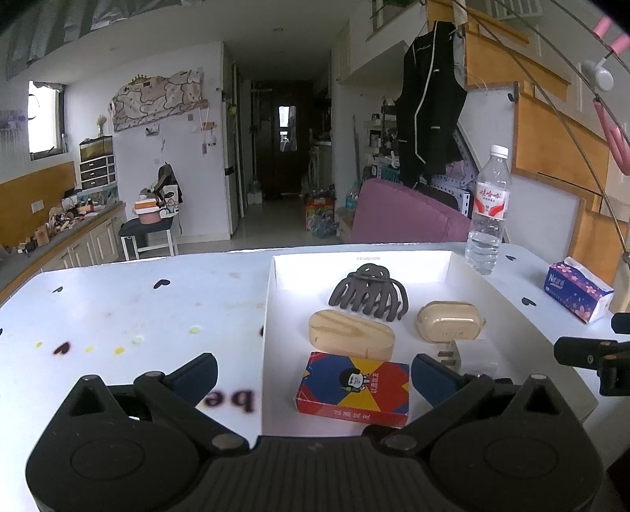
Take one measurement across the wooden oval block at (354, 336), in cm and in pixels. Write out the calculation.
Physical span ≈ 8.7 cm
Edge pixels: (308, 326), (394, 346)
Apparent span = √((394 - 308)² + (346 - 326)²) = 88 px
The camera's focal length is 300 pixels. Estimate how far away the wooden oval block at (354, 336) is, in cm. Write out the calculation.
Depth = focal length × physical span / apparent span = 300 × 8.7 / 88 = 29.7 cm
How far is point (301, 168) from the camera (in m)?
4.155
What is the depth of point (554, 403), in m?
0.063
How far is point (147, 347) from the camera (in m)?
0.293
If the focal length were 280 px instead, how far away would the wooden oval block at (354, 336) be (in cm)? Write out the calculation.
Depth = focal length × physical span / apparent span = 280 × 8.7 / 88 = 27.7 cm
